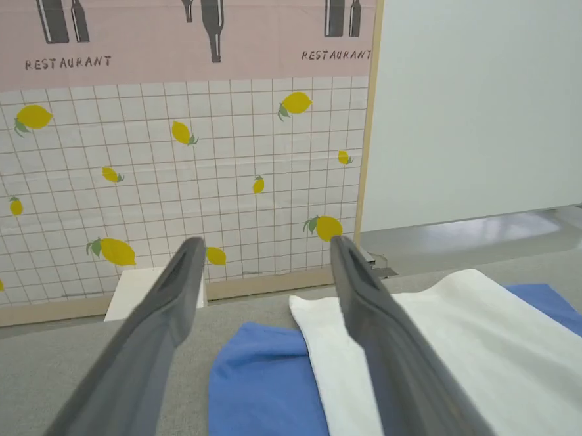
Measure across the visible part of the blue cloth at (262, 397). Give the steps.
Physical span ≈ 9.9 cm
Edge pixels: (208, 397), (319, 397)
Span in pixels = 319 - 208 = 111 px
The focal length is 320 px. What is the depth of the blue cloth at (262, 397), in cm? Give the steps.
Depth = focal length * physical span / span in pixels = 320 * 9.9 / 111 = 28.5 cm
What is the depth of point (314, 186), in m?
0.886
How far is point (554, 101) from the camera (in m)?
1.093
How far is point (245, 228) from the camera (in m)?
0.905
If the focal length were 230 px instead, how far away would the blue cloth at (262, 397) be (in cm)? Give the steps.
Depth = focal length * physical span / span in pixels = 230 * 9.9 / 111 = 20.5 cm
